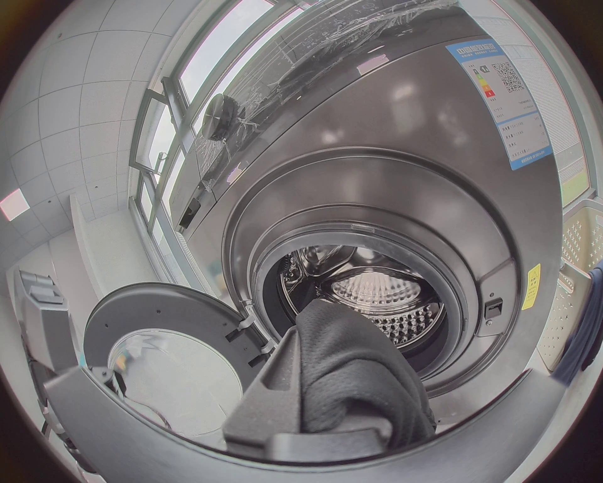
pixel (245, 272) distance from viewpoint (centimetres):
27
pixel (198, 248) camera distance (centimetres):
31
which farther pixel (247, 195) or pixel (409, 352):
pixel (409, 352)
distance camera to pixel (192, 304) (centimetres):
26
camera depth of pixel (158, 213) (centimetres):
208
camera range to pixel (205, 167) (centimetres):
20
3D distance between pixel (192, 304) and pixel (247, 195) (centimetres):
23
